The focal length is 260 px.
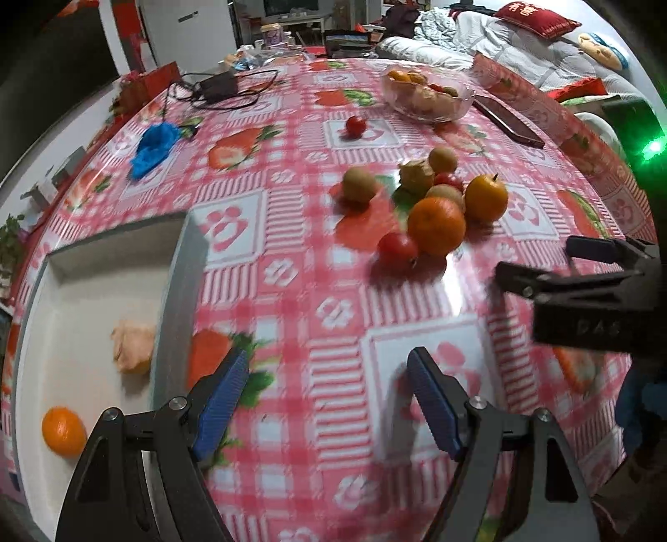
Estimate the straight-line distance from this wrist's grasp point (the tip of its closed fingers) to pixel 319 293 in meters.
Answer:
0.032

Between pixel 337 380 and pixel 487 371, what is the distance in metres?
0.081

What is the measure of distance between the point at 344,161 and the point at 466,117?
22.5 cm

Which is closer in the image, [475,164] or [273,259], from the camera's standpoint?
[273,259]

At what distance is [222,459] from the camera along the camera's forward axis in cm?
9.8

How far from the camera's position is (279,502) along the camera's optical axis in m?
0.087

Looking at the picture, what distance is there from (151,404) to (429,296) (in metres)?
0.151

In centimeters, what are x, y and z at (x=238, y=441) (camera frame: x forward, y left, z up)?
(10.3, 4.3, -7.6)

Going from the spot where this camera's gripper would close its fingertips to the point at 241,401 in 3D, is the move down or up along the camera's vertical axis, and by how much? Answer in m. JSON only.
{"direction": "down", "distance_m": 0.023}

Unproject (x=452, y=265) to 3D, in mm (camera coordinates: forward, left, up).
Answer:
(146, -78, 12)

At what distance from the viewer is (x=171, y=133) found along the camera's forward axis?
24.6 cm

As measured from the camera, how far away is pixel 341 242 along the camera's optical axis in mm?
158

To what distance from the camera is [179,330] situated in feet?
0.386

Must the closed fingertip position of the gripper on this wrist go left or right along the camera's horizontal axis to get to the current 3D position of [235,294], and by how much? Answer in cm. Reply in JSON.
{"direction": "left", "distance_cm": 5.4}

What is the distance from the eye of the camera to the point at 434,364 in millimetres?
96

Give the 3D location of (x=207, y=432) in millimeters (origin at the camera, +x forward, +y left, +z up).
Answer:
(66, 38, -47)

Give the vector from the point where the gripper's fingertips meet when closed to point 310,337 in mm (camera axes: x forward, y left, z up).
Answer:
(-2, 8, 8)

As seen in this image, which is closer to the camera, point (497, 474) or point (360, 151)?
point (497, 474)

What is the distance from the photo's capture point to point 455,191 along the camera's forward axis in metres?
0.146

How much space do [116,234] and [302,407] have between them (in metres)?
0.175

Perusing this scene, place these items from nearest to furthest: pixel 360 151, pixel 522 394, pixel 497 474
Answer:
pixel 497 474
pixel 522 394
pixel 360 151

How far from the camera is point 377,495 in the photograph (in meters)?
0.087

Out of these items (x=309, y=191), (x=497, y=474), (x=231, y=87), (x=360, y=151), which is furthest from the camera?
(x=231, y=87)

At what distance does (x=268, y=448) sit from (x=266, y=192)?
172 millimetres

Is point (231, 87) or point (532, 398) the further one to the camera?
point (231, 87)

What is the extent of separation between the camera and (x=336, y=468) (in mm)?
96

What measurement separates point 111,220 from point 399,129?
0.331m
